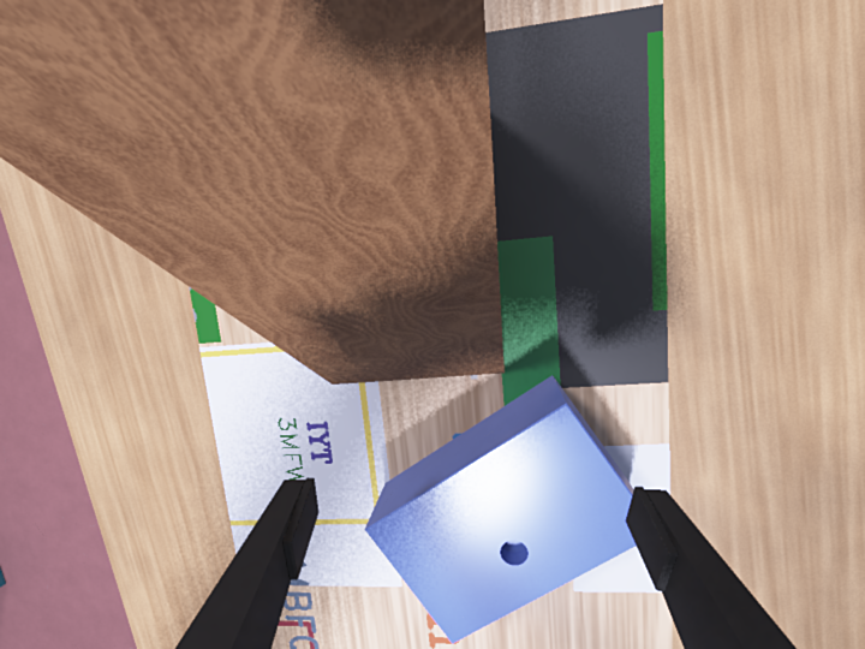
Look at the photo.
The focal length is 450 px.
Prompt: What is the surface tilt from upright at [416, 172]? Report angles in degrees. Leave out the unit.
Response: 31

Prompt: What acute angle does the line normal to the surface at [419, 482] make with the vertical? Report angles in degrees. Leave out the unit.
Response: 90

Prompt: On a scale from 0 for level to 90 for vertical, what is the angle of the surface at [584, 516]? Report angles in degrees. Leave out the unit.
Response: 0

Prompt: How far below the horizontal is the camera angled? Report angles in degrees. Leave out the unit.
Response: 78

